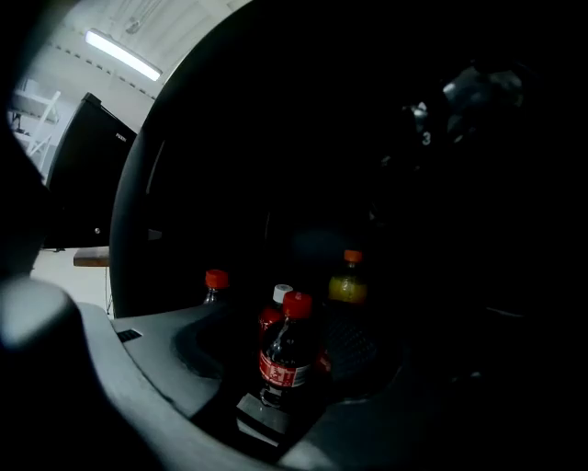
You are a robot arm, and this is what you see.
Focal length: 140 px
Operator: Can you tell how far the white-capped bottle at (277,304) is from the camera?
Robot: 18.4 centimetres
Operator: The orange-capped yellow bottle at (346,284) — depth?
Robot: 18.8 centimetres
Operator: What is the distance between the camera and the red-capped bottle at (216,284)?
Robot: 13.9 centimetres
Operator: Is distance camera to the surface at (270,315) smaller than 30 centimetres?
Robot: yes
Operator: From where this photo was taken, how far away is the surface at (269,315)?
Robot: 17.0 centimetres
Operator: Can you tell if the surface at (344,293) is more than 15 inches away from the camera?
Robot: no
